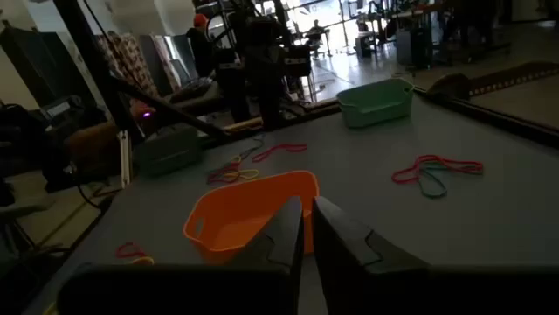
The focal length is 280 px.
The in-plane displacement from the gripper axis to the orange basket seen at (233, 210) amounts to 7.9 centimeters to the left and 14.8 centimeters down.
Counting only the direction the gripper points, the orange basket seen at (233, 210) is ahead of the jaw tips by 24.7 centimeters.
